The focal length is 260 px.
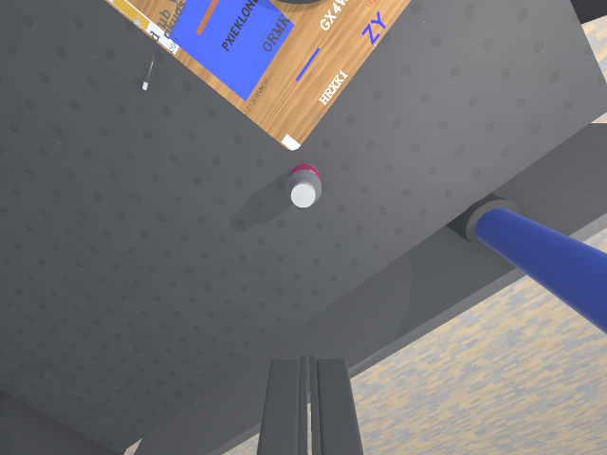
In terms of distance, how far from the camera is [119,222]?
458 mm

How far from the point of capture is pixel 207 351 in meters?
0.57

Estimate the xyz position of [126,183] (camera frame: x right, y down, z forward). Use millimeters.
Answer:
(-293, -73, 431)

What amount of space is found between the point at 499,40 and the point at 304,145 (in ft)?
0.96

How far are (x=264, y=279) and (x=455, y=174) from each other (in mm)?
375

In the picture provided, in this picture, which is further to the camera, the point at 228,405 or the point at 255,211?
the point at 228,405

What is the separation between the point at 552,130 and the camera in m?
0.39

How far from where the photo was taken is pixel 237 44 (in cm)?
35.5

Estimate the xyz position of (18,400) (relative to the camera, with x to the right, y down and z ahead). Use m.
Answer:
(-0.700, 0.425, 0.639)

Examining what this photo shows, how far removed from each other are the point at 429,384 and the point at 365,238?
5.542 feet

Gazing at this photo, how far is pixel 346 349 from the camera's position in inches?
18.17

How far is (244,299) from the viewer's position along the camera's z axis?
51.3 cm

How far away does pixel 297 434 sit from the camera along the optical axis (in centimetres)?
6.7

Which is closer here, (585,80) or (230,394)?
(585,80)

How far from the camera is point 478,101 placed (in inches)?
14.80

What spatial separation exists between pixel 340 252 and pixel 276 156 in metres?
0.20

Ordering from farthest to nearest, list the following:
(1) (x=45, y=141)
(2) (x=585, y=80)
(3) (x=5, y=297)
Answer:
(3) (x=5, y=297) > (1) (x=45, y=141) > (2) (x=585, y=80)

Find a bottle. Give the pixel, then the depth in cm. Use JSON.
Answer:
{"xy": [303, 185], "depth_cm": 31.3}
